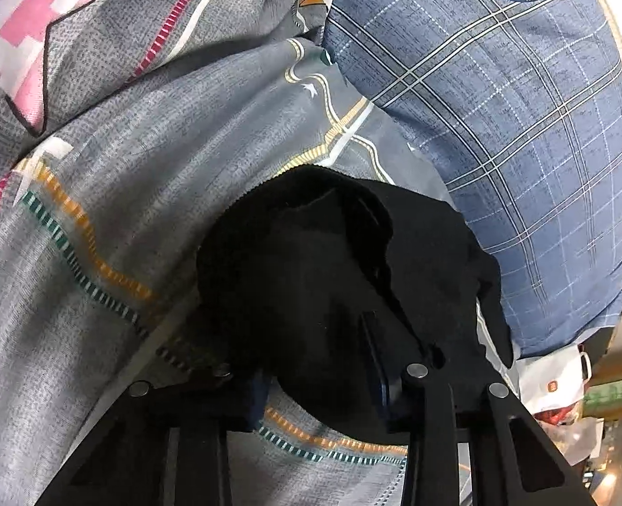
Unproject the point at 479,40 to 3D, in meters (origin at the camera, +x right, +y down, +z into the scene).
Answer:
(0.184, -0.236, 0.198)

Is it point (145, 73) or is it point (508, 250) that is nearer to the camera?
point (145, 73)

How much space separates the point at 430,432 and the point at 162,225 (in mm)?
113

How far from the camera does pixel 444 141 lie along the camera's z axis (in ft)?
0.97

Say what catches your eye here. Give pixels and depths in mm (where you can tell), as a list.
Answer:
- black pants (320, 273)
- blue checked pillow (524, 136): 260 mm
- grey patterned bed cover (94, 227): 76 mm

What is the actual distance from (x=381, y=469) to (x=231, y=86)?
9.59 inches

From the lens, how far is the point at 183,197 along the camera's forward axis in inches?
4.18

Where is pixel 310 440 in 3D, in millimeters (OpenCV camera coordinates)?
(-1, 95, 119)

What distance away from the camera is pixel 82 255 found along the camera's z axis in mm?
73

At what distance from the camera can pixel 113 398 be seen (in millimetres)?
75

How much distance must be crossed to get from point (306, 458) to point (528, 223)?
444mm

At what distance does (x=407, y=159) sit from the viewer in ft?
0.94

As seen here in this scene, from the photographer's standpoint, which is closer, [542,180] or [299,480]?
[299,480]

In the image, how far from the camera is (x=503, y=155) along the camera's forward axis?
0.935 ft

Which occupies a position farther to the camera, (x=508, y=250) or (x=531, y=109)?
(x=508, y=250)

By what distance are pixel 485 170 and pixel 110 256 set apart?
0.39m

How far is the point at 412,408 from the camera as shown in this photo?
0.07 meters

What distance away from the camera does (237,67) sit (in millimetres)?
124
